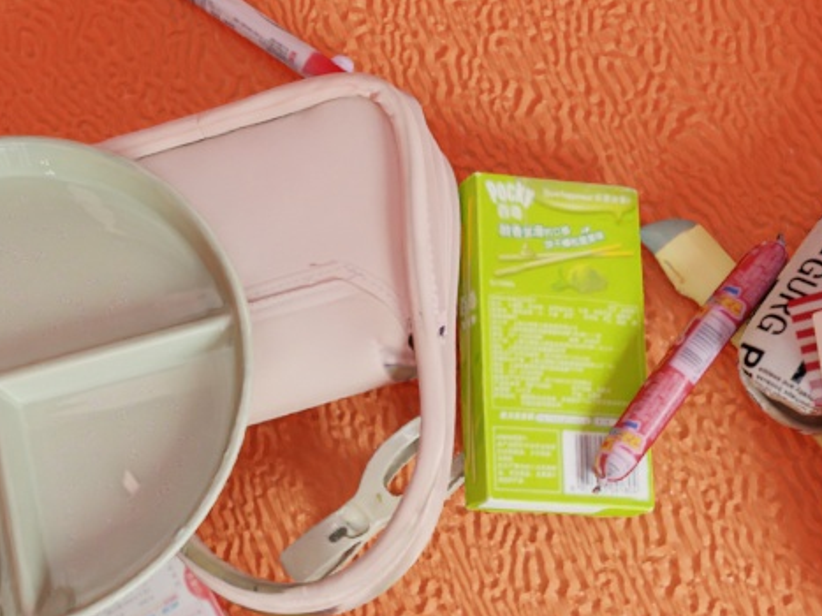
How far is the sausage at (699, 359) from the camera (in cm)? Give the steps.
Endpoints: (781, 238), (599, 479)
Real size ≈ 13.7 cm
Apparent size = √((781 - 599)² + (479 - 238)²) = 302 px
Focal length ≈ 1620 px
Depth = focal length × real size / apparent size = 1620 × 13.7 / 302 = 73.5 cm
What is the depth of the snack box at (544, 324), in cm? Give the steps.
Endpoints: (547, 178), (560, 513)
Real size ≈ 15.5 cm
Apparent size = √((560 - 547)² + (513 - 178)²) = 335 px
Depth = focal length × real size / apparent size = 1620 × 15.5 / 335 = 75.0 cm
